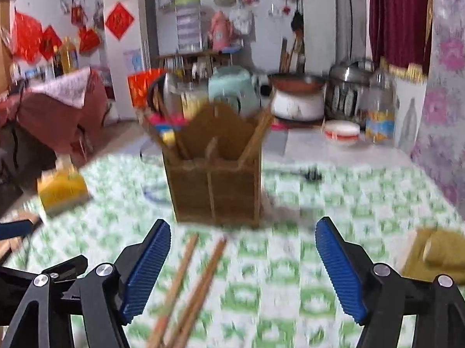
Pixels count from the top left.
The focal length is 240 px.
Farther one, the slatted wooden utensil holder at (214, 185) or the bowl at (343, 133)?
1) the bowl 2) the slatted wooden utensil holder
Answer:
1
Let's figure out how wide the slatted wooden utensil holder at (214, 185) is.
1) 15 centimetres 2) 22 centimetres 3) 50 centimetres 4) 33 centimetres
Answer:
1
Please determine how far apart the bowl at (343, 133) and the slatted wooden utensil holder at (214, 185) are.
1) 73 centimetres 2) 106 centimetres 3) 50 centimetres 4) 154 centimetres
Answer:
3
